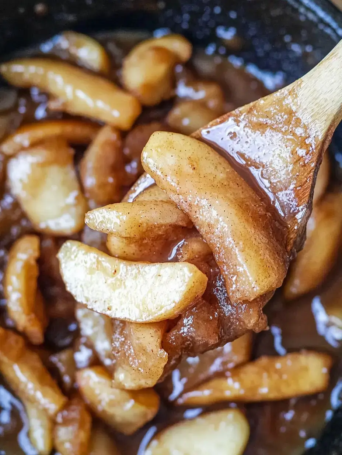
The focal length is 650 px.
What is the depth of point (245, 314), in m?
0.218
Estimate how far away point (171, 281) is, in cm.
20.8
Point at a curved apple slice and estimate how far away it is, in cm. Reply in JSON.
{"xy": [129, 284], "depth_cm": 21.9}
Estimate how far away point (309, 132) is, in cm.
23.5
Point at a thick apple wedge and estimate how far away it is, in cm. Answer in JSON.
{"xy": [219, 212], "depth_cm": 21.1}
